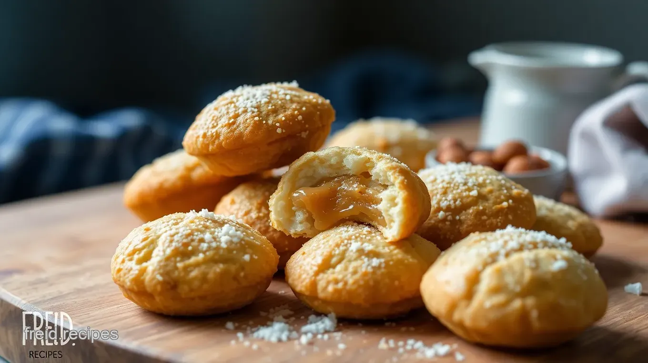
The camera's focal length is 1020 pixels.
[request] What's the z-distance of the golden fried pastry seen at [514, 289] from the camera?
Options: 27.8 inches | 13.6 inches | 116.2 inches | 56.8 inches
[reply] 13.6 inches
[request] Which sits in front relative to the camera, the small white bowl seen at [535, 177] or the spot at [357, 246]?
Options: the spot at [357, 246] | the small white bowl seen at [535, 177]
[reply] the spot at [357, 246]
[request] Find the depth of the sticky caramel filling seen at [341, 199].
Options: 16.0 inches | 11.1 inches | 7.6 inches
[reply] 16.0 inches
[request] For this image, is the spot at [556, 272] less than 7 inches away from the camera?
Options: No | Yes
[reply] No
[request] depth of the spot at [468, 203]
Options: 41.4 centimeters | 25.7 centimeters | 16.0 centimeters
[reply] 41.4 centimeters
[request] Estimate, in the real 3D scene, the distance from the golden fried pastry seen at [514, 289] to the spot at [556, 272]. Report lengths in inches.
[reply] 0.7 inches
